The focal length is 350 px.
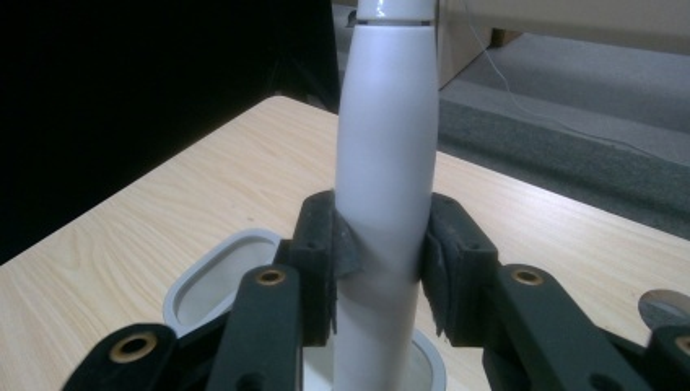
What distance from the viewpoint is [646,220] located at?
3.496ft

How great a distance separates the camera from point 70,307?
1.096 feet

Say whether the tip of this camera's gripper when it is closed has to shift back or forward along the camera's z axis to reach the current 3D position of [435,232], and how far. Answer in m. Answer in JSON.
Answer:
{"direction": "back", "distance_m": 0.021}

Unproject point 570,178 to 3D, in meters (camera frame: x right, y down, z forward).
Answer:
(0.786, -0.063, 1.216)

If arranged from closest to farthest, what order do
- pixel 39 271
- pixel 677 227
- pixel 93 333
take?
pixel 93 333 < pixel 39 271 < pixel 677 227

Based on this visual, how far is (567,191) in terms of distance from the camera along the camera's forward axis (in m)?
1.182

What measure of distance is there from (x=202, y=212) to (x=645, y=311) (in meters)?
0.422

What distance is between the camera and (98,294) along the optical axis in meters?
0.340

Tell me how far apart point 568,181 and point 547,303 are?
1367 mm

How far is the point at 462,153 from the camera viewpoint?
1367 mm

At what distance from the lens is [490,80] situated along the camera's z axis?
168.0 cm

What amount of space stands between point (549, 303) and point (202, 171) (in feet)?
1.475

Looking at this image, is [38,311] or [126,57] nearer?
[38,311]

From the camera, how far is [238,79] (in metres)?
1.089

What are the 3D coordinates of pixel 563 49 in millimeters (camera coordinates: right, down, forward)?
(1134, -755, 1802)

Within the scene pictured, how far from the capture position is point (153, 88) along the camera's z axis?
33.33 inches

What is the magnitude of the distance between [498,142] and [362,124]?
4.747ft

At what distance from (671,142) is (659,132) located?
0.194 ft

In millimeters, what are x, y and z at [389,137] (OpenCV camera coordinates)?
(11, -14, 82)

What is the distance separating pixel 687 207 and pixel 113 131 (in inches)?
63.20

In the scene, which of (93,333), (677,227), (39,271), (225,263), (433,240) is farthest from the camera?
(677,227)

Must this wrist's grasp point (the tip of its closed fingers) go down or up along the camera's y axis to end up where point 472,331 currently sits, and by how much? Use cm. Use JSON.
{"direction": "down", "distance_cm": 2.2}

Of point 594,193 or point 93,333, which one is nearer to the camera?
point 93,333

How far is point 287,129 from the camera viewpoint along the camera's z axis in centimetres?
49.6

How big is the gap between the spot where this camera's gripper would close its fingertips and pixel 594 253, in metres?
0.289

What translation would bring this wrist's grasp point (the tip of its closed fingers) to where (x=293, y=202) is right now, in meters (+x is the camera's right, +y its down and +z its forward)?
(-0.065, -0.001, 0.283)

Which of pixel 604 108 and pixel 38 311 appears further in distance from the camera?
pixel 604 108
